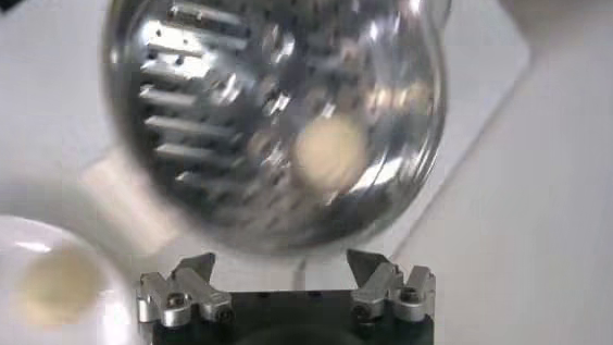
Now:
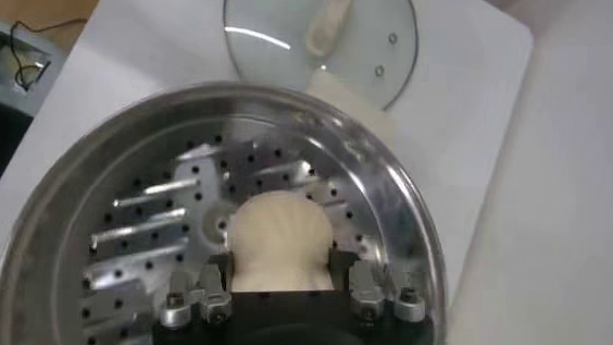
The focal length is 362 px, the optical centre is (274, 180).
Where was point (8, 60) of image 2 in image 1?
out of view
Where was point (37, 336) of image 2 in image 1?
[120, 41]
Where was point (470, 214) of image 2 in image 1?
[444, 165]
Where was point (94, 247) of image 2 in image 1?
[174, 11]
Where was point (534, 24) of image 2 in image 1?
[537, 45]
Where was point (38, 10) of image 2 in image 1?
out of view
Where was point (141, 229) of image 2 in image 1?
[216, 16]
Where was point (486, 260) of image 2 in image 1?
[445, 207]
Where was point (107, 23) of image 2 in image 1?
out of view
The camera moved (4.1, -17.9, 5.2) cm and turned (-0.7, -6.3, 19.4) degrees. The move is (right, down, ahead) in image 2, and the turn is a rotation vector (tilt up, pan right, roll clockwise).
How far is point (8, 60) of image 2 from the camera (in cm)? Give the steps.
Match in image 1: out of view, so can't triangulate
Estimated depth ~ 98.9 cm
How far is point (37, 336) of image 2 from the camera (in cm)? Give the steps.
Match in image 1: (120, 41)
Lens distortion: small
Corrected for the turn = (120, 41) rotated by (0.7, 6.3, -19.4) degrees = (128, 93)
Parallax in y = 93 - 336 = -243 px
Pixels from centre = 93 - 180 = -87 px
Depth = (focal length * move down - pixels from centre * move ahead) / parallax = (362 * (-17.9) - (-87) * 5.2) / (-243) = (-6479.8 - (-452.4)) / (-243) = -6027.4 / (-243) = 24.8 cm
